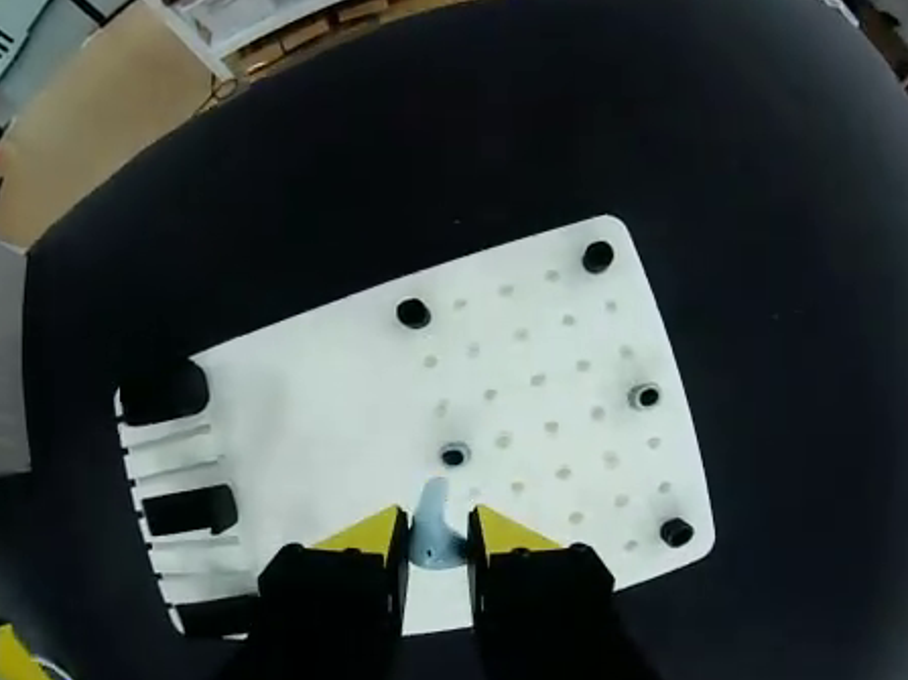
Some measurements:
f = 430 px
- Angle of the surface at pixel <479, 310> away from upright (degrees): 89
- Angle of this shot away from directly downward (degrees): 12
